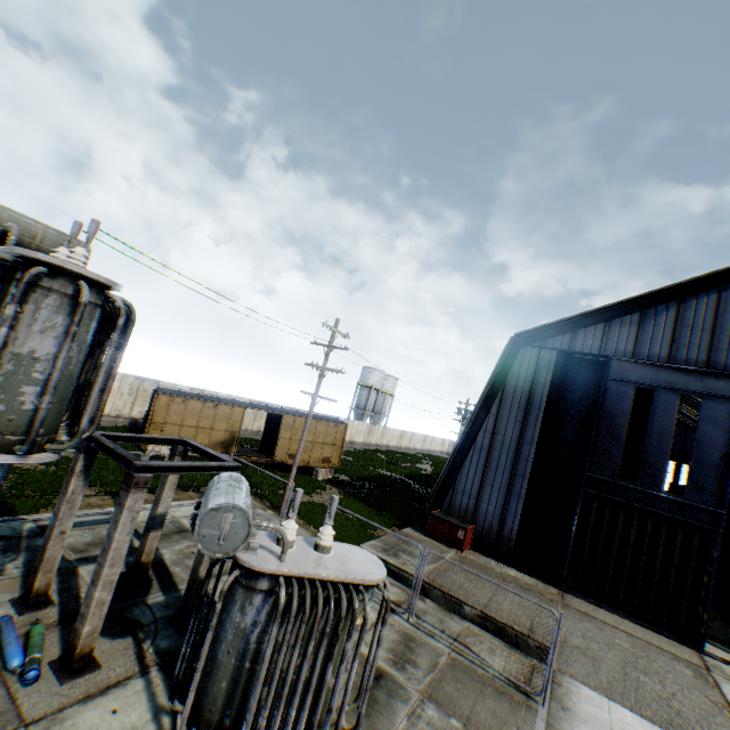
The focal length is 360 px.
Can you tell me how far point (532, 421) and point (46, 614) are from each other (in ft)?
60.2

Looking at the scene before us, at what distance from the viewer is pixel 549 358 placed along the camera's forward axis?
18.3m

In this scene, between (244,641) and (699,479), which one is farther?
(699,479)

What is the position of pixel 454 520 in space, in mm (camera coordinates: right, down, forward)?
(4320, 7511, 17609)

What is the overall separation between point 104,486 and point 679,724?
19.9 metres

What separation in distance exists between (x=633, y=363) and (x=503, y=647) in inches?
507

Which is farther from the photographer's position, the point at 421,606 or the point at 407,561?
the point at 407,561

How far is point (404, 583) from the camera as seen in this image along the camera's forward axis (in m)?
13.2

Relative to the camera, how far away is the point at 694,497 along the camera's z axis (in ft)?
47.3

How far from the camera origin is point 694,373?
50.2 ft

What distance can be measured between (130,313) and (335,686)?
7.10m

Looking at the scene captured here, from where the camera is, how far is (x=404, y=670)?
8.75m

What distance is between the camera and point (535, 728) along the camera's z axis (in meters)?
8.06

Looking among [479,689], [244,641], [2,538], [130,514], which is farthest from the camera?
[2,538]

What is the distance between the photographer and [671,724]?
9.38 meters

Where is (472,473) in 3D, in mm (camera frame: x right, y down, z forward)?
(5574, 5633, 18875)

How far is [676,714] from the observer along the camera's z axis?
9.82 metres

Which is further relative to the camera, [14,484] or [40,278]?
[14,484]

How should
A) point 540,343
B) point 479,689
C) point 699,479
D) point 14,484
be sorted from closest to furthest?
point 479,689 → point 14,484 → point 699,479 → point 540,343

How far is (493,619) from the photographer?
11570 mm

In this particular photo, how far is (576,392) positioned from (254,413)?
26477mm

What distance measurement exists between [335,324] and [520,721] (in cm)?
1481

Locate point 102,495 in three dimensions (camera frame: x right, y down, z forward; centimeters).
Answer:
(-1008, 501, 1399)
